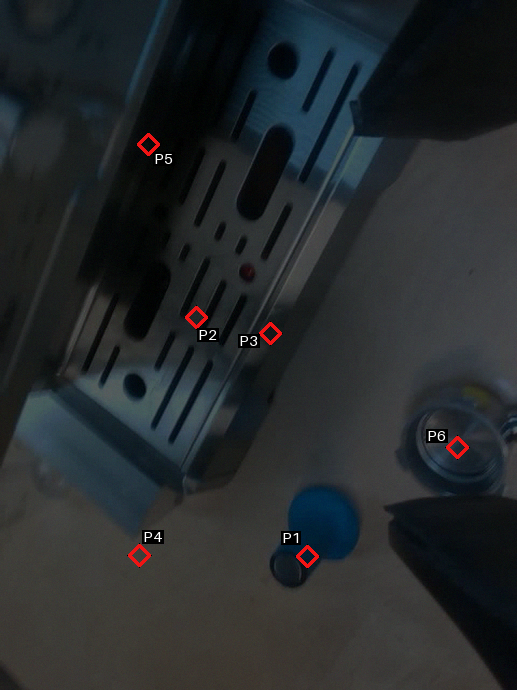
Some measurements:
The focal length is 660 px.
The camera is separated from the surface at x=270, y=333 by 39 centimeters.
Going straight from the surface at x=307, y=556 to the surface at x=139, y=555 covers 20 centimeters.
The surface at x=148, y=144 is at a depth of 39 centimeters.
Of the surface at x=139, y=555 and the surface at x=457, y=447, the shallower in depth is the surface at x=457, y=447.
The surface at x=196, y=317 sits 40 centimeters from the camera.
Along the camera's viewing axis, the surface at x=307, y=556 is 39 centimeters out.
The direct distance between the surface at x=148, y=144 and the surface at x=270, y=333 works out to 13 centimeters.
